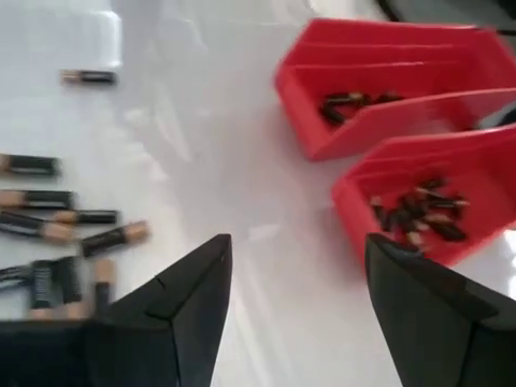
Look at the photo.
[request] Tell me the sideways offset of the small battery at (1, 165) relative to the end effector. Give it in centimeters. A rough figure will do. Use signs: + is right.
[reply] -20
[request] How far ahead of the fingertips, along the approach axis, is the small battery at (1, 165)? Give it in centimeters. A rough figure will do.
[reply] 14
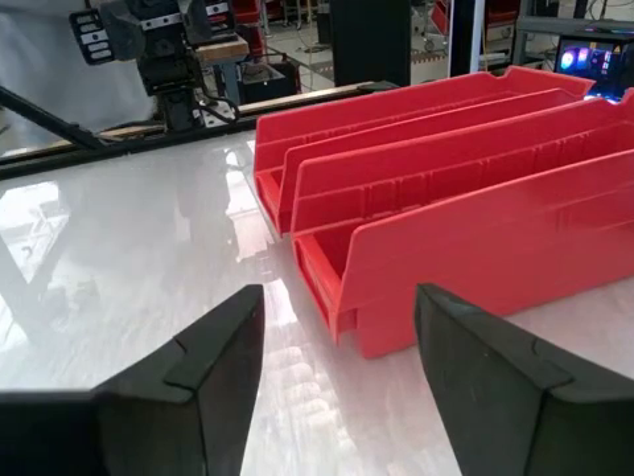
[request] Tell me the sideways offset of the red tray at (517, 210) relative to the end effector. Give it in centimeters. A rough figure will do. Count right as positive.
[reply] +11
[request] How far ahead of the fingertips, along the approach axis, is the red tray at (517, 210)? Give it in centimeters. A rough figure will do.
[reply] 13
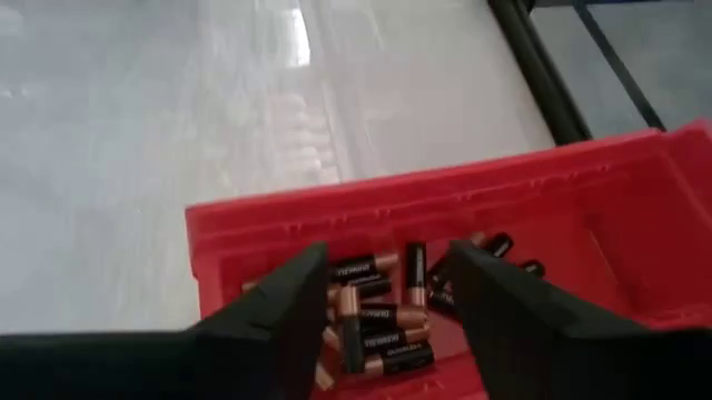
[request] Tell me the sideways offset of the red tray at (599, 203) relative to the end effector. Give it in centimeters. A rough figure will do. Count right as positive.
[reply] +17
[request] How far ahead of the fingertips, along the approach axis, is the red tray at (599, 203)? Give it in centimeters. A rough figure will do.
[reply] 16
